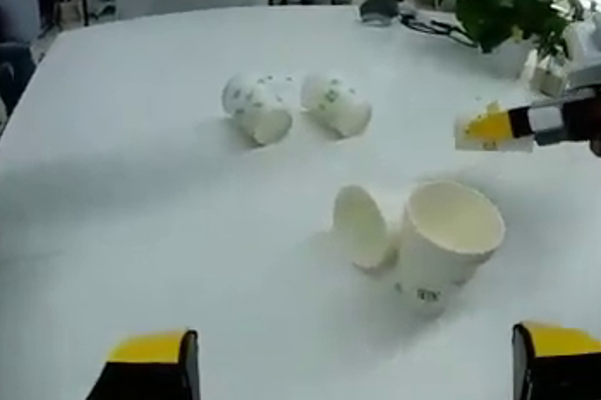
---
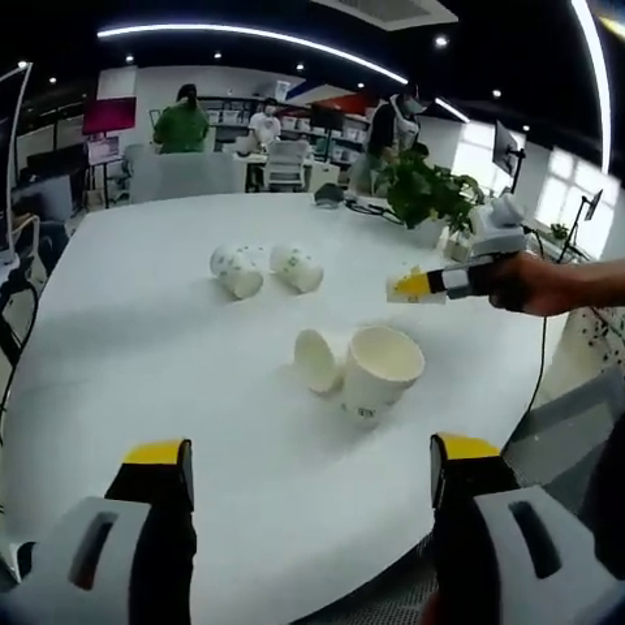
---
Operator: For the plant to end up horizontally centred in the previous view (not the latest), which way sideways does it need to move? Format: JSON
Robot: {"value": "left"}
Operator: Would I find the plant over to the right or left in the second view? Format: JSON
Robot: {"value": "right"}
